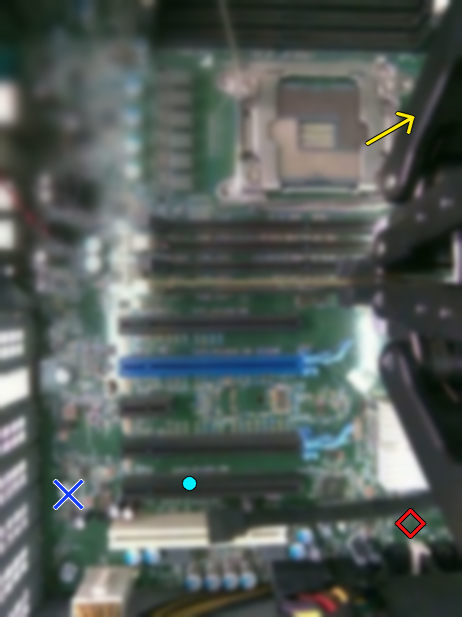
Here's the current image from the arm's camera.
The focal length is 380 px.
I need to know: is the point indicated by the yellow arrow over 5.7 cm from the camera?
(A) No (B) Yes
B
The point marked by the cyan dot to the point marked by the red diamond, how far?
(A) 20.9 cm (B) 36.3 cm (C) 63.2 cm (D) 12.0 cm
D
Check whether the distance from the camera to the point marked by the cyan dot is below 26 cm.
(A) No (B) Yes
B
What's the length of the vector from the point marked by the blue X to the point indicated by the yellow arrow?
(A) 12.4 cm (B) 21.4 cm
B
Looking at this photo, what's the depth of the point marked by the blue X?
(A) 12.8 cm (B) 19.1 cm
B
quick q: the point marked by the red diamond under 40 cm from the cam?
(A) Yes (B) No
A
